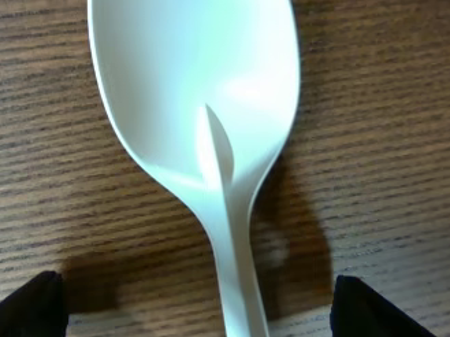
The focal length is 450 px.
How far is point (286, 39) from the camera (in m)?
0.09
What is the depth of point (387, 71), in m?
0.10
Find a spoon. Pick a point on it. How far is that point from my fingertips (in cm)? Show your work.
Where the fingertips would meet: pixel (197, 295), depth ~ 9.5 cm
Spoon: pixel (194, 51), depth ~ 8.9 cm
Forward = object depth - fingertip depth = 8.9 - 9.5 = -0.6 cm
Right of the fingertips ~ 0.0 cm
Down from the fingertips ~ -5.1 cm
Straight-line distance = sqrt(forward**2 + right**2 + down**2) = sqrt((-0.6)**2 + 0.0**2 + (-5.1)**2) = 5.1 cm
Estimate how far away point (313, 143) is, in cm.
9.7
